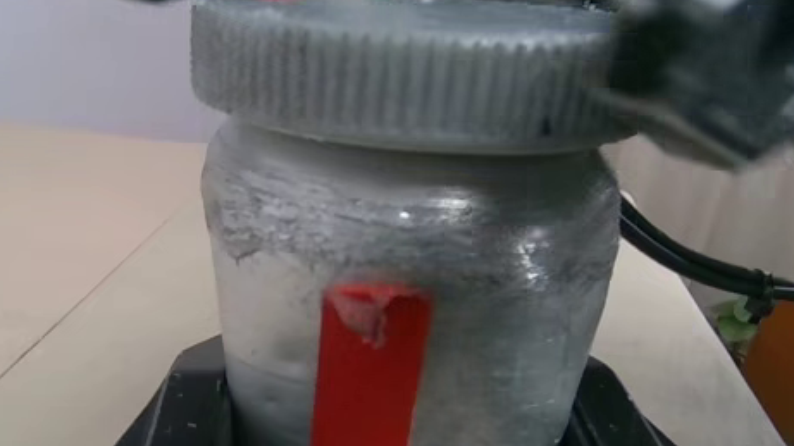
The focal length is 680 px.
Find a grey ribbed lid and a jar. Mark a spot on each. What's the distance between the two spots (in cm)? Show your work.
Grey ribbed lid: pixel (393, 69), depth ≈ 5.2 cm
Jar: pixel (445, 345), depth ≈ 5.9 cm
Gap in the image plane ≈ 2.2 cm
Depth gap = 5.9 − 5.2 = 0.7 cm
Distance = √(gap in the image plane² + depth gap²) = √(2.2² + 0.7²) = 2.3 cm
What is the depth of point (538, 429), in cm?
6.7
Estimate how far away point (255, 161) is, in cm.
6.1
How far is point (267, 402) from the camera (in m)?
0.068
